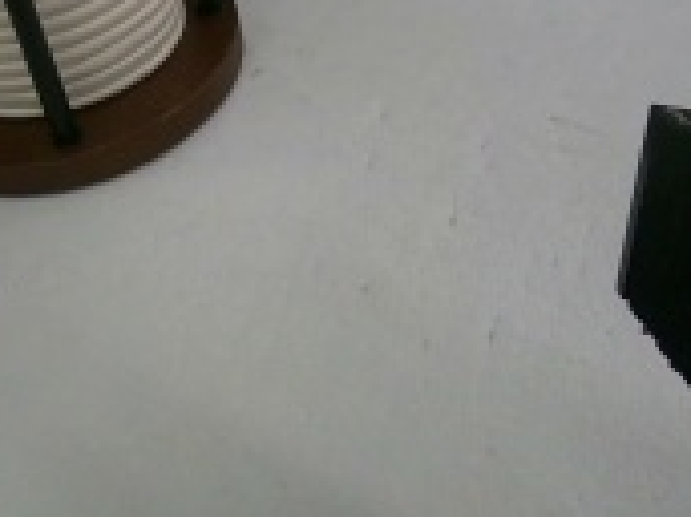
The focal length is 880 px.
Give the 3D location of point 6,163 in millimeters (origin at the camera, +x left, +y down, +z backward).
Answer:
(88, -25, -218)

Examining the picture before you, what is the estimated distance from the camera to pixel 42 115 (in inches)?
9.01

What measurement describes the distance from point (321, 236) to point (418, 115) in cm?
4.9

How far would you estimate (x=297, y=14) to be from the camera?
0.27 meters

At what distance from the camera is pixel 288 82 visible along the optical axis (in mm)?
248

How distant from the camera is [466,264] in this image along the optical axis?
0.652 ft

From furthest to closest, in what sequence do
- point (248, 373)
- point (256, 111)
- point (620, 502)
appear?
point (256, 111) → point (248, 373) → point (620, 502)

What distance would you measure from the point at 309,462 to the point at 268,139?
3.77 inches

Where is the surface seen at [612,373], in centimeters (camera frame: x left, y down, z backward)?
(-5.1, 2.2, -17.9)

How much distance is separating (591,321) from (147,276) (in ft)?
0.32

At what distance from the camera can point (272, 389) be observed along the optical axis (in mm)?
181

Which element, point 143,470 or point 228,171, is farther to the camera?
point 228,171

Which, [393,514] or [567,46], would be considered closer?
[393,514]

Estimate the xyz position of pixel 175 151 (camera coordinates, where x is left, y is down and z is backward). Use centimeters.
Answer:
(4.6, -2.9, -23.2)

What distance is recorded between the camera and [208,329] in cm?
19.2

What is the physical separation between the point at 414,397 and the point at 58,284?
3.47 inches

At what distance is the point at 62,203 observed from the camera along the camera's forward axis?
0.22 m

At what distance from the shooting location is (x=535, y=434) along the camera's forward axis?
0.560 ft

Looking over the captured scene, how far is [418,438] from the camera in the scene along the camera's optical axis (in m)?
0.17

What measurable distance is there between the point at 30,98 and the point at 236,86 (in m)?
0.06

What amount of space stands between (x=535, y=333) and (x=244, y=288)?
0.06 meters

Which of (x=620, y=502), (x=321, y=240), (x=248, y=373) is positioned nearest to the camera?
(x=620, y=502)
